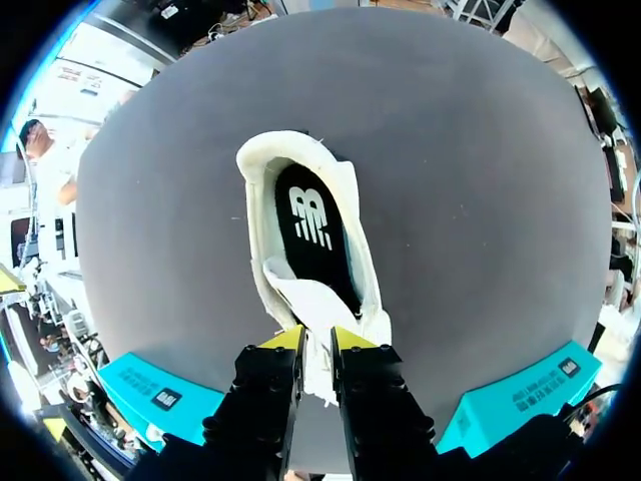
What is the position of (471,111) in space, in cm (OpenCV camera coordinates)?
(19.3, -16.9, 17.5)

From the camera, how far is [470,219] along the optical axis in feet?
0.64

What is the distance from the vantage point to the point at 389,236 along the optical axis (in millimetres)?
214

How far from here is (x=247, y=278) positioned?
0.25 m

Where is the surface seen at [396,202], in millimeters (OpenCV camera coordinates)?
(81, -44, 209)

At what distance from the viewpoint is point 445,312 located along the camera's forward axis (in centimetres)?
21.2

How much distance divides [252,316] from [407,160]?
0.26 meters

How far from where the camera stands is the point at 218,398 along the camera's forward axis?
27.1 cm

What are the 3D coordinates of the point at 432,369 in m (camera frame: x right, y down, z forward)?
(0.154, 0.169, 0.222)

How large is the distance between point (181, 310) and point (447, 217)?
1.276ft

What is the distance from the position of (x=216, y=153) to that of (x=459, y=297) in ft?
1.15

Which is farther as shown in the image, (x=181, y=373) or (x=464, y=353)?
(x=181, y=373)

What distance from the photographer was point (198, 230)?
0.821ft

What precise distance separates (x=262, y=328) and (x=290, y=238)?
13.6 centimetres

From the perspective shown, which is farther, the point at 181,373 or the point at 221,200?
the point at 181,373

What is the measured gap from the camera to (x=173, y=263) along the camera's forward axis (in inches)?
10.44

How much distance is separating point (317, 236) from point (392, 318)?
0.13 m

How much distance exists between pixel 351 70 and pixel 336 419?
1.640 feet

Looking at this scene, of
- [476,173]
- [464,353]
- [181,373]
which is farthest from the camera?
[181,373]

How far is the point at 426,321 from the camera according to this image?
217 mm

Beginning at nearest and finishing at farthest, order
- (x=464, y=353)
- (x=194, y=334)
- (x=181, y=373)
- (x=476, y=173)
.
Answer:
(x=476, y=173), (x=464, y=353), (x=194, y=334), (x=181, y=373)

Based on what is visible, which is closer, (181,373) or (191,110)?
(191,110)

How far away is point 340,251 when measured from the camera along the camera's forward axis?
184mm
